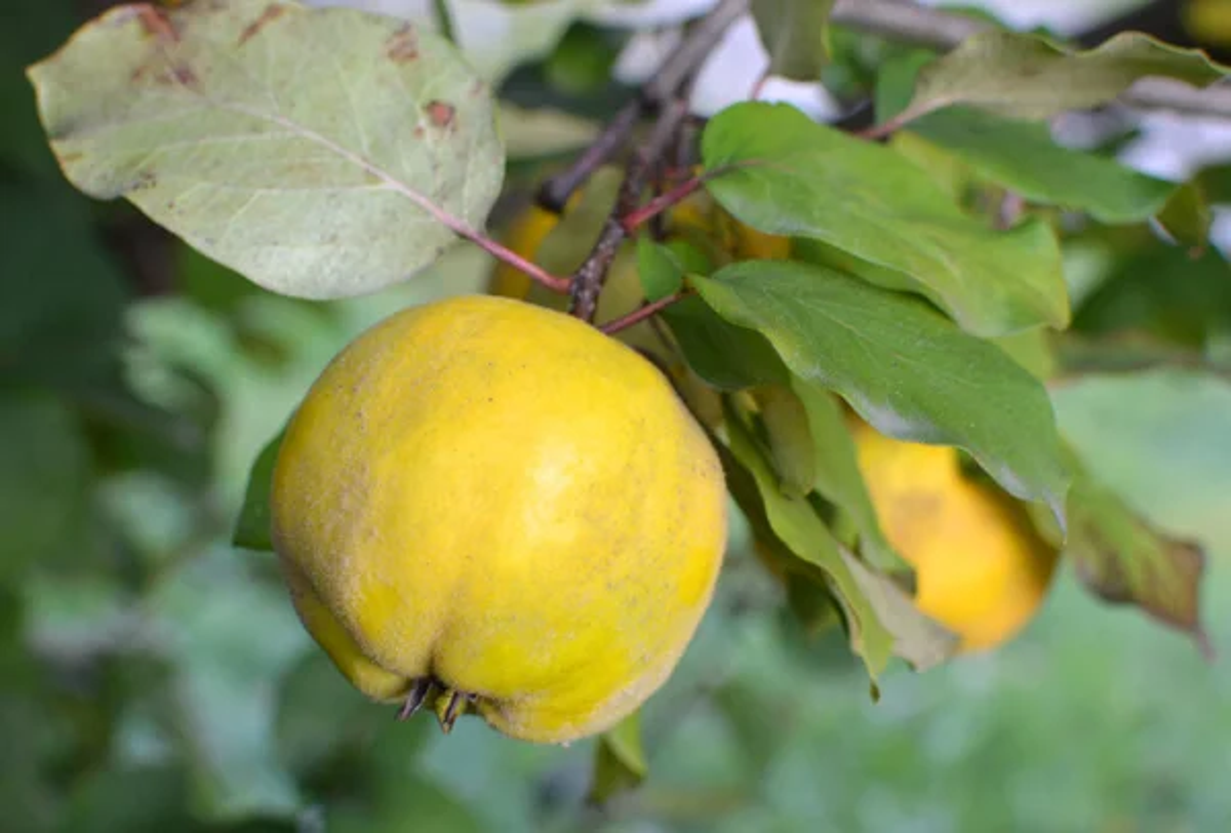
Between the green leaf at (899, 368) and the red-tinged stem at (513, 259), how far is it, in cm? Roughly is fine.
7 cm.

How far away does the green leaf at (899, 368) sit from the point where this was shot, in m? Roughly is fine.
0.33 m.

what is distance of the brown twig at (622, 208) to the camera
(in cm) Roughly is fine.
37 cm.

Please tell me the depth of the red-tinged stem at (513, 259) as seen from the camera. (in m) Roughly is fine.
0.36 m.

